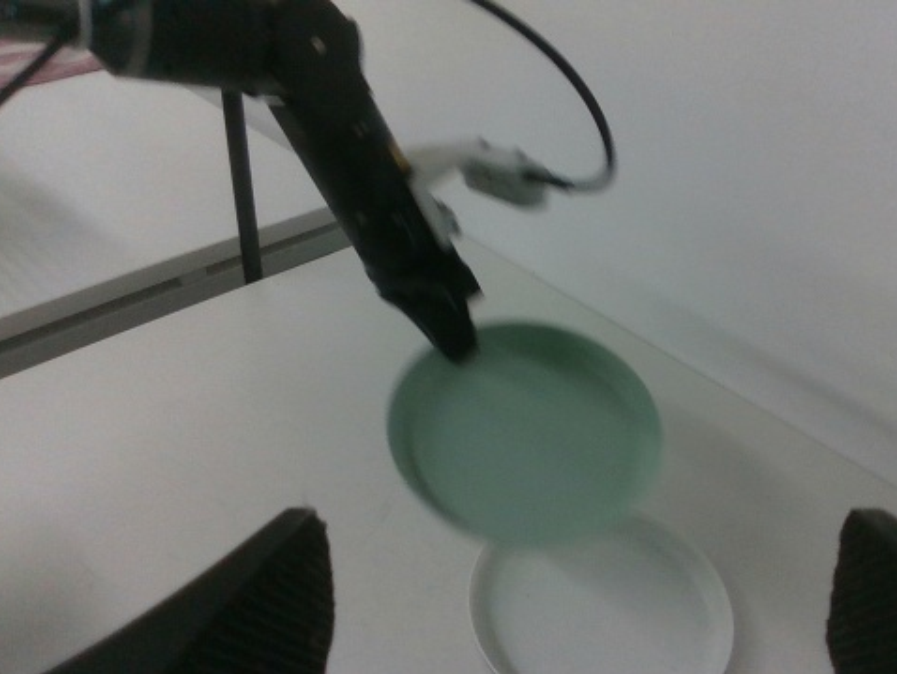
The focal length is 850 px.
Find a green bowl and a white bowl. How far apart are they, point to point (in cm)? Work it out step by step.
Green bowl: at (532, 434), depth: about 56.8 cm
White bowl: at (601, 605), depth: about 59.3 cm
Offset across the image: about 13.1 cm
Depth offset = 59.3 - 56.8 = 2.5 cm
Straight-line distance = sqrt(offset across the image^2 + depth offset^2) = sqrt(13.1^2 + 2.5^2) = 13.3 cm
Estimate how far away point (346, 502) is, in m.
0.658
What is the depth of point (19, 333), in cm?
83.1
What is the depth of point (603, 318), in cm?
88.7
